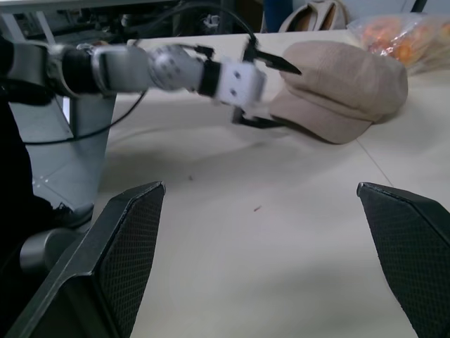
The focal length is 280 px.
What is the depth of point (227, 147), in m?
0.412
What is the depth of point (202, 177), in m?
0.371
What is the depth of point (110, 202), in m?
0.077
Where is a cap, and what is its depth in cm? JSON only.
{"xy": [345, 88], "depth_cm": 41.2}
